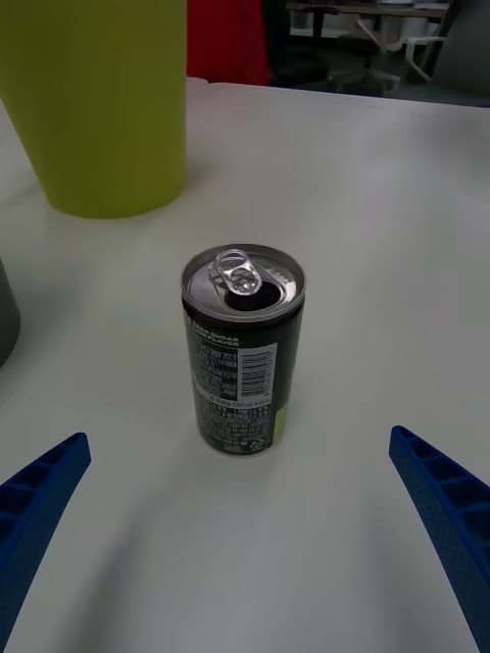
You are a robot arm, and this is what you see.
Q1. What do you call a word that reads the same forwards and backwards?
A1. It is called a palindrome.

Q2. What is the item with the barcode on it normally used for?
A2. It is normally used to hold a drink.

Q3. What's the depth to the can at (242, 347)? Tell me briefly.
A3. 161 mm.

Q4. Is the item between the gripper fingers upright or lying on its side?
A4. Upright

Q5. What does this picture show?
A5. A small dark drink container stands on a white table between two blue gripper fingers, with a large yellow-green object behind it and office furniture in the background.

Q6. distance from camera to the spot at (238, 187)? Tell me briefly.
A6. 466 mm.

